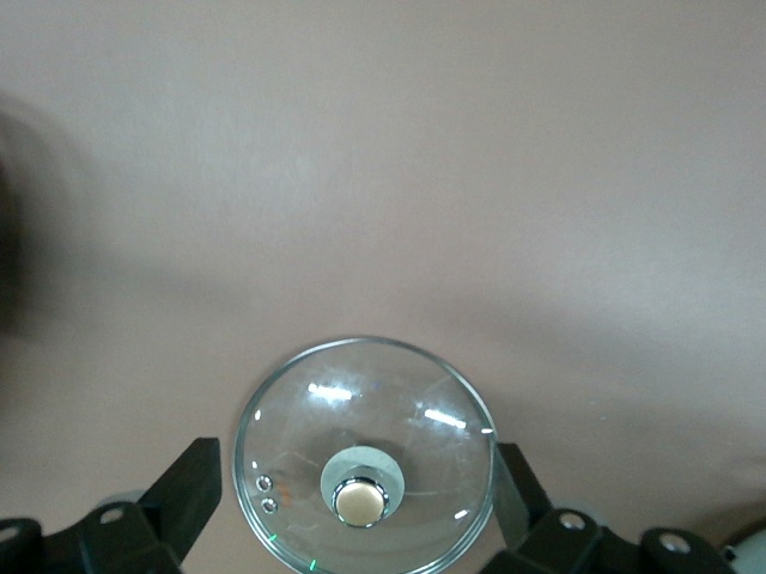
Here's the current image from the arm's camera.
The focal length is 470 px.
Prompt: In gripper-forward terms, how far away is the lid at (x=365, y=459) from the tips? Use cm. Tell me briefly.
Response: 20.9 cm in the pointing direction.

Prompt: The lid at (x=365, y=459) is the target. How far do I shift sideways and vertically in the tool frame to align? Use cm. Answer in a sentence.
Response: It's 0.7 cm to the left and 9.4 cm down in the gripper's frame.

